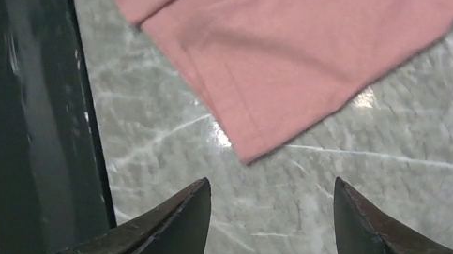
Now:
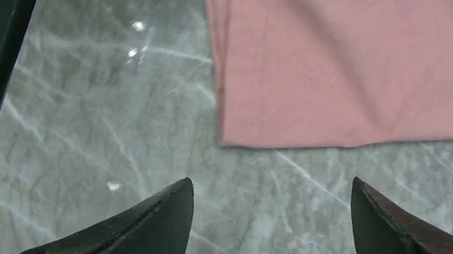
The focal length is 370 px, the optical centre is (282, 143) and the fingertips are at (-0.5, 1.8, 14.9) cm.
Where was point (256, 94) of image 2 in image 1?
[246, 116]
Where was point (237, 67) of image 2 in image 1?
[225, 108]
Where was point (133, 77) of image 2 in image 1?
[171, 154]
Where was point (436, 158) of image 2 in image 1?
[420, 72]
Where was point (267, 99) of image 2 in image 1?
[256, 115]
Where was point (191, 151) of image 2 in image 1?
[231, 179]
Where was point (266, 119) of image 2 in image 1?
[261, 128]
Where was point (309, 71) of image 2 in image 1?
[276, 77]
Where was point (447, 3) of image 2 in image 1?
out of view
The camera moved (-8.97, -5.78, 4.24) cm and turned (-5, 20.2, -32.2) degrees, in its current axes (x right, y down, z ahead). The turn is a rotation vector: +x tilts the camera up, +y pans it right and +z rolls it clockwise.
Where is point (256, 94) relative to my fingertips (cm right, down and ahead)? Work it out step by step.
Match in image 1: (246, 116)
Lens distortion: small
Corrected for the turn = (246, 116) rotated by (5, -20.2, 32.2) degrees = (142, 25)
Disparity in x = 142 − 256 = -114 px
Pixels from centre = 142 − 282 = -140 px
Depth = (focal length × move right − pixels from centre × move ahead) / disparity = (370 × (-8.97) − (-140) × 4.24) / (-114) = (-3318.9 − (-593.6)) / (-114) = -2725.3 / (-114) = 23.9 cm
Right of the camera = (x − centre x) × depth / focal length = (256 − 282) × 23.9 / 370 = -1.7 cm
Down from the camera = (y − centre y) × depth / focal length = (94 − 143) × 23.9 / 370 = -3.2 cm
From the fingertips = (right, down, depth) − fingertips = (-1.7, -3.2, 23.9) − (-0.5, 1.8, 14.9) = (-1.2, -5.0, 9.0) cm
If I closed now, would that point be between the fingertips? no
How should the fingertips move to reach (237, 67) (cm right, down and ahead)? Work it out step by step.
Match in image 1: (225, 108)
Lens distortion: small
Corrected for the turn = (225, 108) rotated by (5, -20.2, 32.2) degrees = (125, 3)
Disparity in x = 125 − 237 = -112 px
Pixels from centre = 125 − 282 = -157 px
Depth = (focal length × move right − pixels from centre × move ahead) / disparity = (370 × (-8.97) − (-157) × 4.24) / (-112) = (-3318.9 − (-665.68)) / (-112) = -2653.22 / (-112) = 23.7 cm
Right of the camera = (x − centre x) × depth / focal length = (237 − 282) × 23.7 / 370 = -2.9 cm
Down from the camera = (y − centre y) × depth / focal length = (67 − 143) × 23.7 / 370 = -4.9 cm
From the fingertips = (right, down, depth) − fingertips = (-2.9, -4.9, 23.7) − (-0.5, 1.8, 14.9) = (-2.4, -6.7, 8.8) cm
If I closed now, would that point be between the fingertips? no
